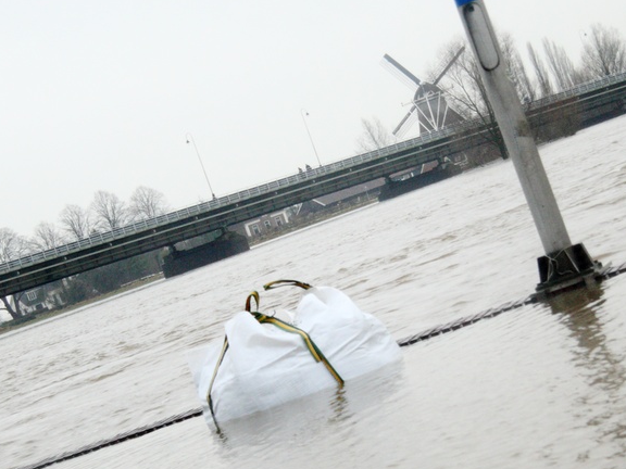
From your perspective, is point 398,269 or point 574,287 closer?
point 574,287

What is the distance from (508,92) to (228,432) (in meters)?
2.95

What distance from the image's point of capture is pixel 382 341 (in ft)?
20.3

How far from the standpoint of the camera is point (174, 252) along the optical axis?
80.8 m

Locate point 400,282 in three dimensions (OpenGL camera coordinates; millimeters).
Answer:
(1099, -607, -12021)

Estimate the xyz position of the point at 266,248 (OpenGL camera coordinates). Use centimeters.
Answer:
(-313, -95, -6637)

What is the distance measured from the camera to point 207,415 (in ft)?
20.5

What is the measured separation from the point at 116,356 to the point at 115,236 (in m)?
60.7

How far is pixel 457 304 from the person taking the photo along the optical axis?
8263mm

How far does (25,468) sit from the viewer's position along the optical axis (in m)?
7.19

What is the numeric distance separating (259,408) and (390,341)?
3.14 ft

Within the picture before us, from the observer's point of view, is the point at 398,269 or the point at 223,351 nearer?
the point at 223,351

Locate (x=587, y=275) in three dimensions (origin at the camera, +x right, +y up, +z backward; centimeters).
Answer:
(190, -28, -653)

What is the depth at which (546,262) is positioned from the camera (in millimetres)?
6658

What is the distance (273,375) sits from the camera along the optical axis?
5990mm

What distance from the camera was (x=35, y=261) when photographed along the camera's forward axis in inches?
2835

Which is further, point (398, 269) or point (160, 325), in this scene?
point (160, 325)

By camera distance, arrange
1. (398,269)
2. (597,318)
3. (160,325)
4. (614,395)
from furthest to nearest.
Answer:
(160,325) > (398,269) > (597,318) > (614,395)

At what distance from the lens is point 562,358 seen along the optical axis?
4492mm

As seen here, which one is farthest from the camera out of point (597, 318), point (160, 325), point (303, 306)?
point (160, 325)

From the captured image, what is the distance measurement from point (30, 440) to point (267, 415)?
159 inches

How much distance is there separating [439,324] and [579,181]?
11766 millimetres

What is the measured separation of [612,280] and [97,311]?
52925 mm
